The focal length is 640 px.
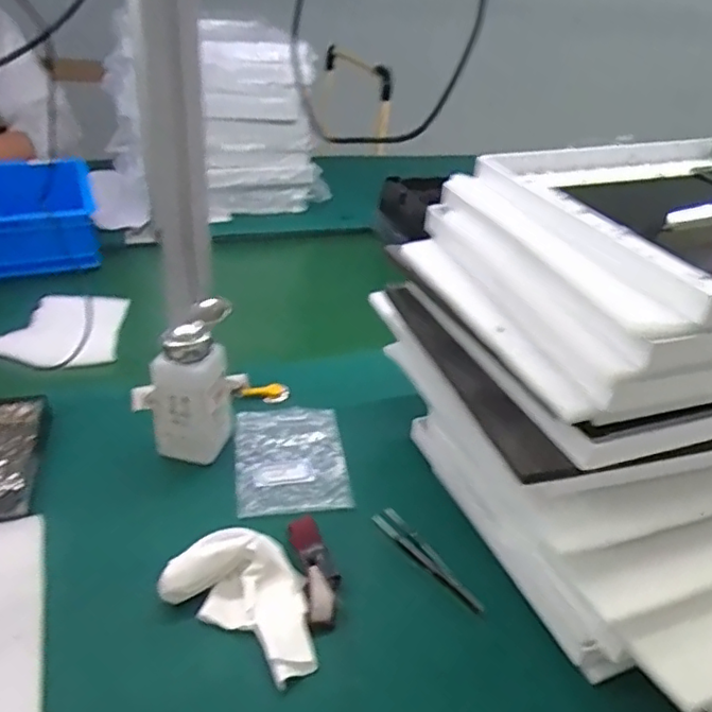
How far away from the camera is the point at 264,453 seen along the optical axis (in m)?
0.593

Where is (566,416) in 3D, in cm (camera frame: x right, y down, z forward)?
(12.0, 3.4, 36.4)

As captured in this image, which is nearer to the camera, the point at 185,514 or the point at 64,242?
the point at 185,514

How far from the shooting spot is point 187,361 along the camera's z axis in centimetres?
52.7

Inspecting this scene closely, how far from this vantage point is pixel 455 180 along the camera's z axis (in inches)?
20.46

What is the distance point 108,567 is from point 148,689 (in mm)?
104

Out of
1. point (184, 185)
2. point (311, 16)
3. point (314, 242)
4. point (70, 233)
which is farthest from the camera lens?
point (311, 16)

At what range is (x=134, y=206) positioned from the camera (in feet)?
3.450

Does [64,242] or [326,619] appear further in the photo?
[64,242]

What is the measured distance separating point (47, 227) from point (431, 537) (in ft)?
2.143

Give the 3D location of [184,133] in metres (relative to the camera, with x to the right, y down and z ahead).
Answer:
(-0.133, -0.173, 0.499)

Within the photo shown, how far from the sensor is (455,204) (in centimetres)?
51.2

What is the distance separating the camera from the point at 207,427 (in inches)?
22.10

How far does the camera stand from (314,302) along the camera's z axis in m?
1.212

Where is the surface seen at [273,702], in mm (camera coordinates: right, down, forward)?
(-53, 221, 407)

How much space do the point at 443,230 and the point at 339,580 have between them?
0.928 ft

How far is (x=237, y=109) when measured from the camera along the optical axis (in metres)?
0.904

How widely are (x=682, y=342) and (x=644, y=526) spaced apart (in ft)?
0.439

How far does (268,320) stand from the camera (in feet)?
3.944

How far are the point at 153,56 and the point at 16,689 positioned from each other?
43.5 cm

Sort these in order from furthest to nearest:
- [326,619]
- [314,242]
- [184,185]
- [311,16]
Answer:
[311,16]
[314,242]
[184,185]
[326,619]

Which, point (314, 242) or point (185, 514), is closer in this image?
point (185, 514)

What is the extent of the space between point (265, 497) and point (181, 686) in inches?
6.50
